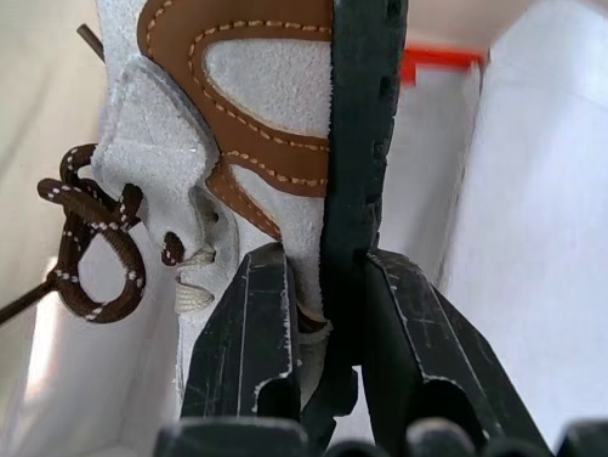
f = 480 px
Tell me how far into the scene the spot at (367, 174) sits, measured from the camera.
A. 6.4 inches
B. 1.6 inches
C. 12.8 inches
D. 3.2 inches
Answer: D
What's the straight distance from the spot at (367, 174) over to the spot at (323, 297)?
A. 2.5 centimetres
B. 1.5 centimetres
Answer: A
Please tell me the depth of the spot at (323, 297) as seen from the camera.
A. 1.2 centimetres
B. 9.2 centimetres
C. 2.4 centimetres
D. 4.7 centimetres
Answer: B
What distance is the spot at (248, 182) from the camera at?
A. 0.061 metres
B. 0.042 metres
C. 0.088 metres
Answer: C
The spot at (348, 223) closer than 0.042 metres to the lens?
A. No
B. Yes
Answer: A
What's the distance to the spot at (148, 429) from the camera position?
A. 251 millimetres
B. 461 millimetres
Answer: A
